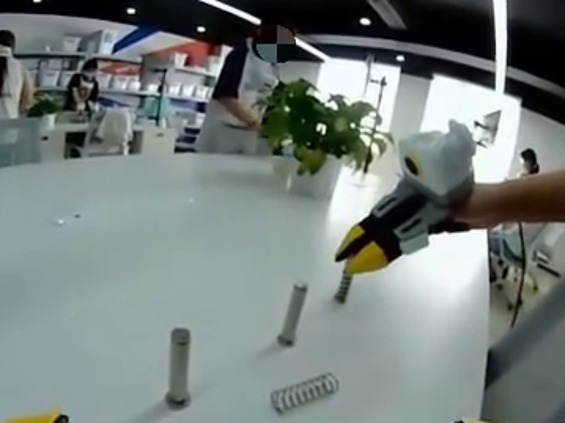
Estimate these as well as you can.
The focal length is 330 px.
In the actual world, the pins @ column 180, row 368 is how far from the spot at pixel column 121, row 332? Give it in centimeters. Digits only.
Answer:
9.6
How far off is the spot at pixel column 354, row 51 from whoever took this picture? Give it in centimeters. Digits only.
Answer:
525.6
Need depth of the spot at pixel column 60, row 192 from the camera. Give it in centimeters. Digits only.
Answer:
58.8
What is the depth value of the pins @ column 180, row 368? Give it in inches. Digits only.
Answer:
7.0
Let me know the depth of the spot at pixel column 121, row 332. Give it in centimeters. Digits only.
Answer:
24.0
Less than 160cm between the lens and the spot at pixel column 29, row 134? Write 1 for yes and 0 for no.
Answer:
1
